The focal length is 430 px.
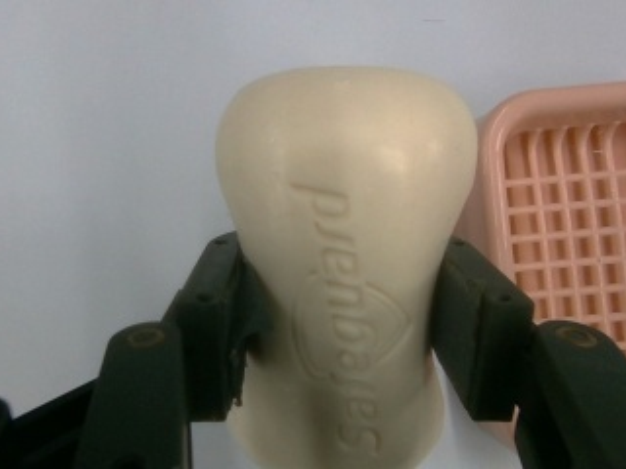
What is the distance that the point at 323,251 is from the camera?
79mm

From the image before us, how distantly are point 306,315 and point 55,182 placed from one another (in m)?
0.134

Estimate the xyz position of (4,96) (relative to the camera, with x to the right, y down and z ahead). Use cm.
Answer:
(-12.3, -5.5, 16.4)

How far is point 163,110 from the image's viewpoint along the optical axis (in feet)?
0.539

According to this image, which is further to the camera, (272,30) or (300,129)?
(272,30)

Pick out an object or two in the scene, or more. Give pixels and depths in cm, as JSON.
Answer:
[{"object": "pink soap dish", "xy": [605, 235], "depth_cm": 14.3}, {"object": "cream soap bar", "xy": [349, 225], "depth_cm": 7.8}]

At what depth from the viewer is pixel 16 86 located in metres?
0.164

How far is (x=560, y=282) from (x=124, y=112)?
0.560ft

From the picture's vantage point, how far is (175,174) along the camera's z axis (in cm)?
16.4

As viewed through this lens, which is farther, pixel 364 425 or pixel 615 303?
pixel 615 303

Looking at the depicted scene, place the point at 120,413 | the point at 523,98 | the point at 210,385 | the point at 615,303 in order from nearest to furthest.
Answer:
1. the point at 120,413
2. the point at 210,385
3. the point at 523,98
4. the point at 615,303

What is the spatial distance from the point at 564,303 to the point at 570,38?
0.102 metres

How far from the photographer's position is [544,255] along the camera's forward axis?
0.144 m

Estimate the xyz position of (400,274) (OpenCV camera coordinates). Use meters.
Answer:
(0.017, 0.008, 0.082)

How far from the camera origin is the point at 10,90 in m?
0.164

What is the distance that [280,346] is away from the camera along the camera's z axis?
8.6cm

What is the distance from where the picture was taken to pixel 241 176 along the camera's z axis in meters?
0.080
